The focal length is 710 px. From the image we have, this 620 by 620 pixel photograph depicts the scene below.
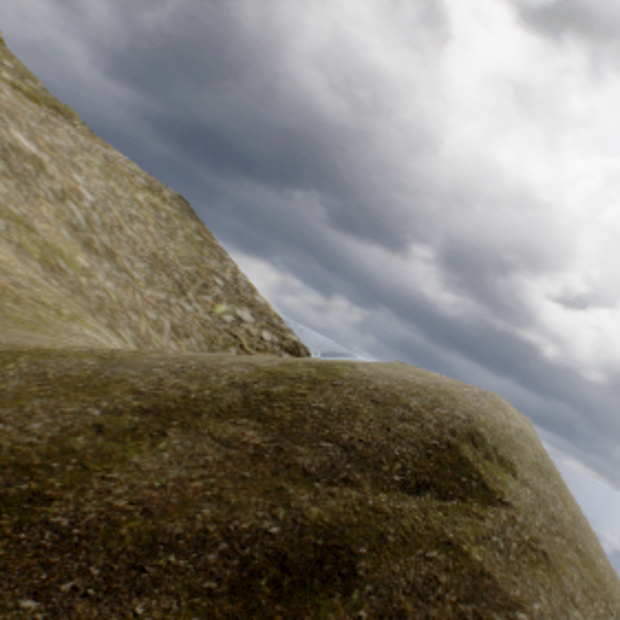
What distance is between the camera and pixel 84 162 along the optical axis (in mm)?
39766

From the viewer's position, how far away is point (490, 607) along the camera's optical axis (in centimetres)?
681

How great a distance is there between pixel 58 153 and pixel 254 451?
31.4 m

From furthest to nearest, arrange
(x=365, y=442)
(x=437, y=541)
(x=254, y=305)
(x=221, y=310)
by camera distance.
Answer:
(x=254, y=305) > (x=221, y=310) > (x=365, y=442) > (x=437, y=541)

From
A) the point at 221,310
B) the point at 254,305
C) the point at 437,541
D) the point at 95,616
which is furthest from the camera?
the point at 254,305

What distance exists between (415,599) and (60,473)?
3921mm

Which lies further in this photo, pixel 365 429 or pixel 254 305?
pixel 254 305

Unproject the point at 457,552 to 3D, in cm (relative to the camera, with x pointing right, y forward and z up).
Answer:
(160, 731, -261)

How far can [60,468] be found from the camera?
315 inches

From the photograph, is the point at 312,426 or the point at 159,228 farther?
the point at 159,228

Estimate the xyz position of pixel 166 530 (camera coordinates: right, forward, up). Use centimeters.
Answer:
(-132, 714, -215)

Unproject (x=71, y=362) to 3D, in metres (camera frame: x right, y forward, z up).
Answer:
(-3.21, 10.67, -0.77)

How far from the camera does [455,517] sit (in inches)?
309

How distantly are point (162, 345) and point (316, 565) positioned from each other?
25917 millimetres

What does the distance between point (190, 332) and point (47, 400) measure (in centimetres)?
2559

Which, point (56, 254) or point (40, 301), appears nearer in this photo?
point (40, 301)

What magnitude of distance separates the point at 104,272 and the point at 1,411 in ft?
75.7

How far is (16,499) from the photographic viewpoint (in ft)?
24.6

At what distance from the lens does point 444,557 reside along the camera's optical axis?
7224 mm

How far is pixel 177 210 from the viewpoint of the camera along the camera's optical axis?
151 ft

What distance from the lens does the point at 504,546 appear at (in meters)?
7.67

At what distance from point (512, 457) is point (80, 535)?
5.42m

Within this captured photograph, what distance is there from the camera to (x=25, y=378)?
10031 millimetres
